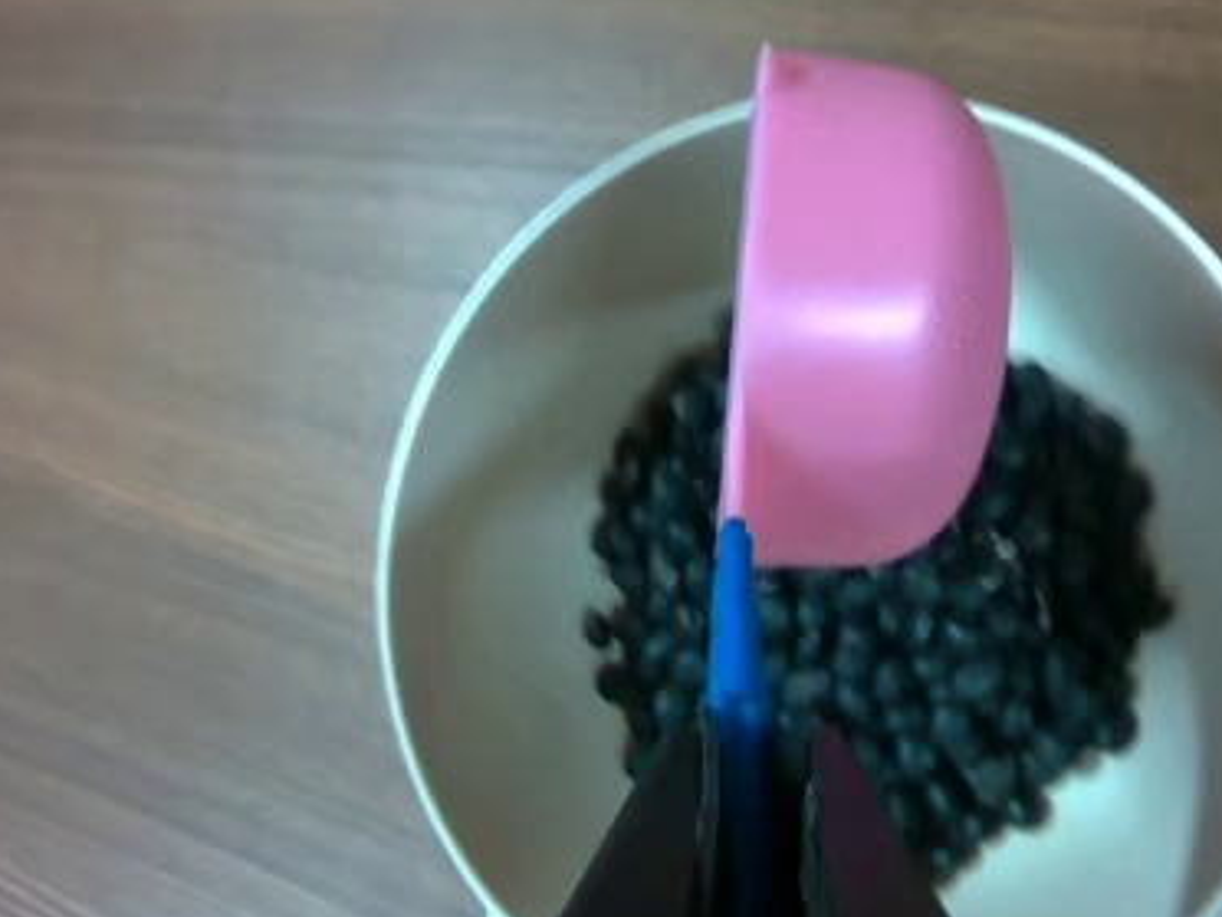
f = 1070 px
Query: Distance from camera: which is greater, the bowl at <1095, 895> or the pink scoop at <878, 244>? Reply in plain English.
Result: Of the bowl at <1095, 895> and the pink scoop at <878, 244>, the one with the larger depth is the bowl.
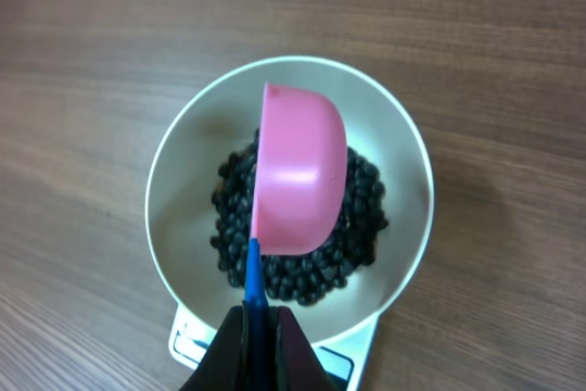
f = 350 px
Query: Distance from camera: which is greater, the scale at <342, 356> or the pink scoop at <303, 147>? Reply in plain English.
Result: Of the scale at <342, 356> and the pink scoop at <303, 147>, the one with the larger depth is the scale.
